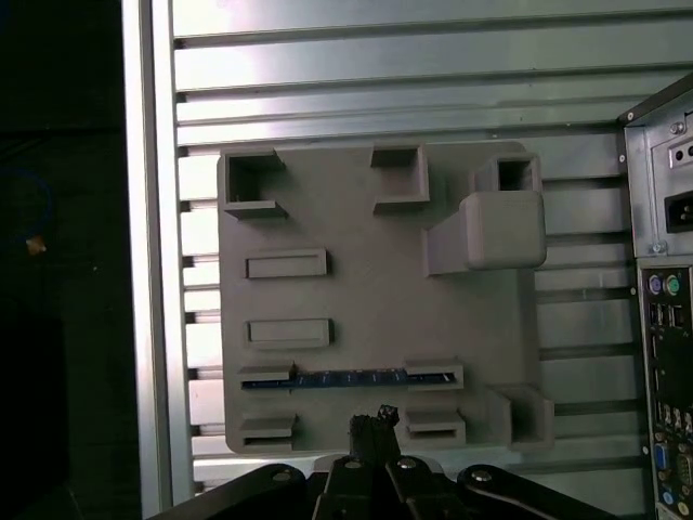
Estimate how far from the lens the surface at <223, 444> is. Roughly is fine.
12in
distance camera the grey fixture plate located at <369, 270>
Roughly is fine.
12in
From the camera's point of view, which is nearer: the surface at <498, 479> or the surface at <158, 189>?
The surface at <498, 479>
distance camera the surface at <362, 476>
Roughly is fine.
4in
Determine the distance from the surface at <664, 55> to the grey fixture plate located at <369, 270>. Roughly is fine.
10in
What's the distance from my viewpoint to the surface at <368, 297>? Roughly is fine.
12in
